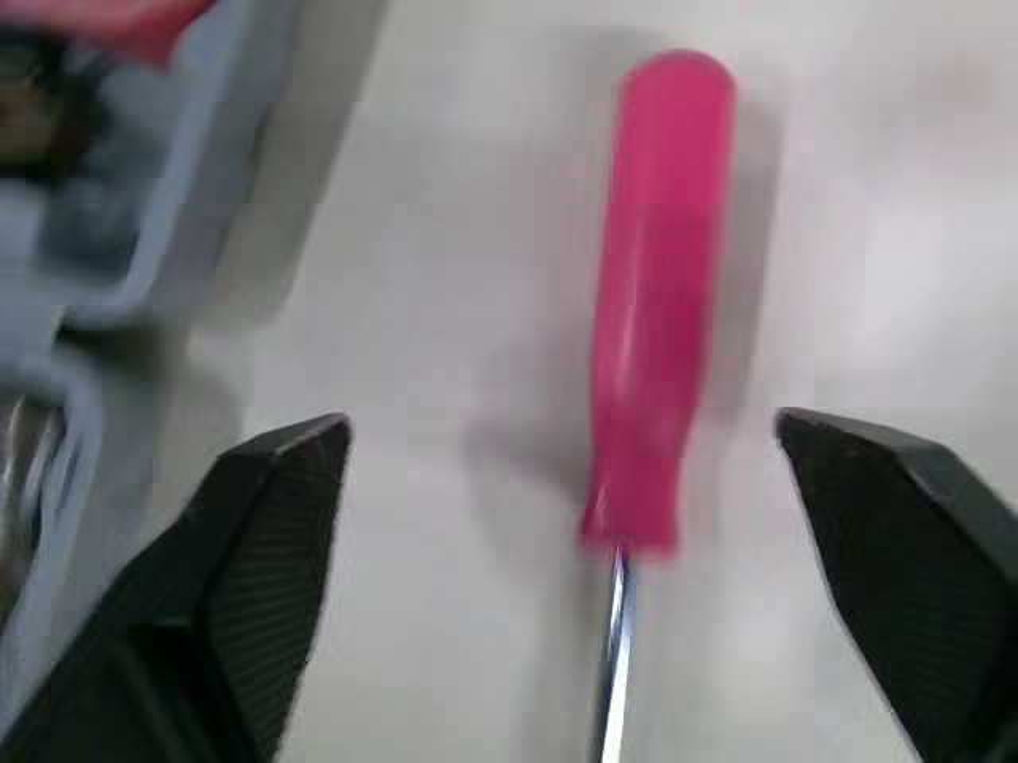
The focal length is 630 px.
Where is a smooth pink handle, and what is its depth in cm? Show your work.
Position in the image: (676, 102)
Opposite edges: (627, 551), (683, 53)
Span in the image = √((683 - 627)² + (551 - 53)²) = 501 px
Real span ≈ 8.9 cm
Depth = focal length · real span / span in the image = 630 · 8.9 / 501 = 11.2 cm
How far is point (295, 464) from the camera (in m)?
0.078
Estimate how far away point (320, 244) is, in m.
0.134
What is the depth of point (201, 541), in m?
0.061
